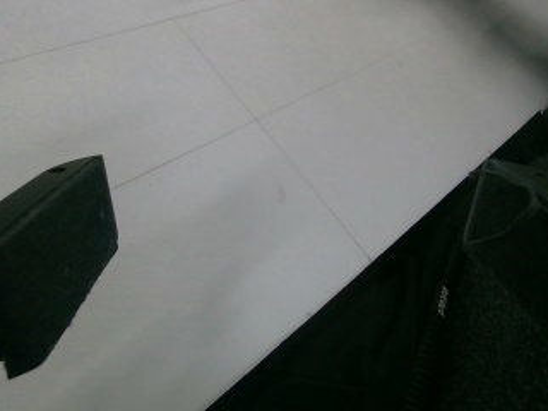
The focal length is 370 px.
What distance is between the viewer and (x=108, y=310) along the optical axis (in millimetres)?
154

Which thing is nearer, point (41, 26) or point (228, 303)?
point (228, 303)

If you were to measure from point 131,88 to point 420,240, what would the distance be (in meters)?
0.201

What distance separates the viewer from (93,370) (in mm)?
143

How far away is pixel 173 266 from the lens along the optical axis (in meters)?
0.172

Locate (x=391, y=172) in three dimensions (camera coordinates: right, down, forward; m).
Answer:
(0.076, -0.022, 0.243)

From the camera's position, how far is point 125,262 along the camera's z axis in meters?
0.165

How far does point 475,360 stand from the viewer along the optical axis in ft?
0.691

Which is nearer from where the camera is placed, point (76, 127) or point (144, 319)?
point (144, 319)

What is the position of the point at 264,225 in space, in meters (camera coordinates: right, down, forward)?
(-0.005, 0.010, 0.196)

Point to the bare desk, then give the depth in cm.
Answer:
(262,146), 21.9 cm

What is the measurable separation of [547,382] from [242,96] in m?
0.231

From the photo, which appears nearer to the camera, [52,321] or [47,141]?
[52,321]

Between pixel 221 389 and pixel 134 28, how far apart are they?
0.695ft

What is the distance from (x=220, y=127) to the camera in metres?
0.215

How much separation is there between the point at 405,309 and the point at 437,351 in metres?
0.030

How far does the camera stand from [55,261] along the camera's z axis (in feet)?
0.224

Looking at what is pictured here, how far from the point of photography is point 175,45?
0.232 metres
